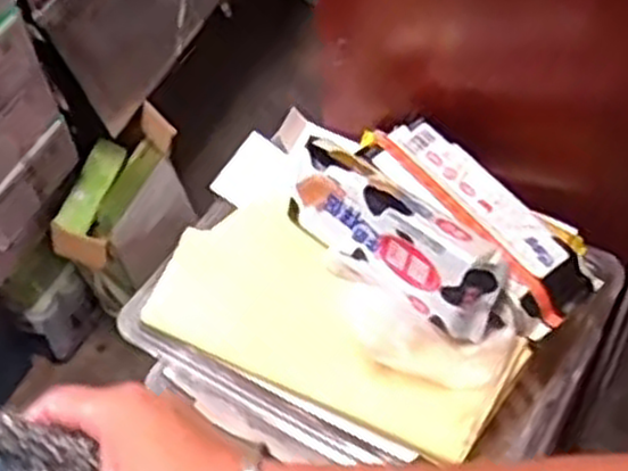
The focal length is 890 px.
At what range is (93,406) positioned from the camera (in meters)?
0.384

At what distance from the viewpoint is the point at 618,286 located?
88.5 centimetres

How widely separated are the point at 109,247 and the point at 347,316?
2.700ft

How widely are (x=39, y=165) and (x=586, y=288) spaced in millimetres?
951

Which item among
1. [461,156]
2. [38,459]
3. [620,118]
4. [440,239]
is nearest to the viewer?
[38,459]

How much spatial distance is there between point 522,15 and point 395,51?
0.508 feet

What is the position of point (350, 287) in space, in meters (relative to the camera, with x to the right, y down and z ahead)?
(0.034, 0.046, 0.812)

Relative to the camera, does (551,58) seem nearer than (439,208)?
No

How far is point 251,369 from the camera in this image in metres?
0.816

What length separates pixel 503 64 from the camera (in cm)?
92.9

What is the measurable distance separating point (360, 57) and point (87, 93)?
706mm

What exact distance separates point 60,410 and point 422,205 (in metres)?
0.479

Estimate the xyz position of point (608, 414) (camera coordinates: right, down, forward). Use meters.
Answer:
(0.292, 0.177, 0.886)

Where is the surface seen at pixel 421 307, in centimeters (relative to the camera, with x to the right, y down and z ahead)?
(9.4, 6.2, 77.8)

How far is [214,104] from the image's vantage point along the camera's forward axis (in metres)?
2.201

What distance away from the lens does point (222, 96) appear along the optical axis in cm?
219.8

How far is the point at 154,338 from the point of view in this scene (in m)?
0.850

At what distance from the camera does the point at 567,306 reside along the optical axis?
80.3 centimetres

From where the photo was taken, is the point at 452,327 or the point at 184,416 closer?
the point at 184,416

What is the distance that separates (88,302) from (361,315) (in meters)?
1.021

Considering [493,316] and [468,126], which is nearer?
[493,316]

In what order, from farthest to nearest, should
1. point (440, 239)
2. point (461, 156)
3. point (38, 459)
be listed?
point (461, 156) → point (440, 239) → point (38, 459)

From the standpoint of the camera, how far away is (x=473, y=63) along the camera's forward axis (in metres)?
0.941
